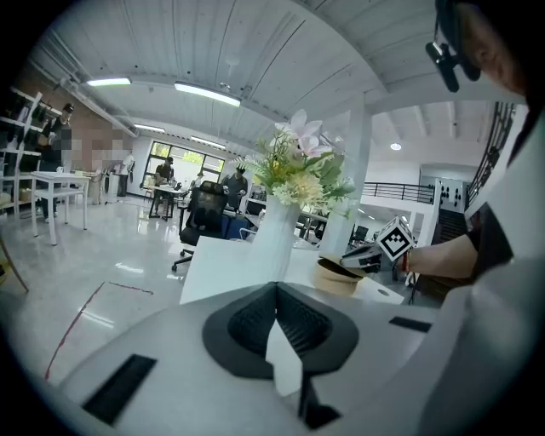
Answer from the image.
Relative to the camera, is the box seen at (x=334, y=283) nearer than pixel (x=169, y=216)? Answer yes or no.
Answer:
yes
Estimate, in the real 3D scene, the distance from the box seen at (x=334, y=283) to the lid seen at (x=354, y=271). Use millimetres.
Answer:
73 mm
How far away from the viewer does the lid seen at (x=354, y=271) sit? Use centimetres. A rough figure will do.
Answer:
33 cm
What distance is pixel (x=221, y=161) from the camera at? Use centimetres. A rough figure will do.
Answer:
439 cm
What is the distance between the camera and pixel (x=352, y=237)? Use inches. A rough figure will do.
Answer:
194 in
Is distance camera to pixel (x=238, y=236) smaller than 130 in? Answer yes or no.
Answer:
yes
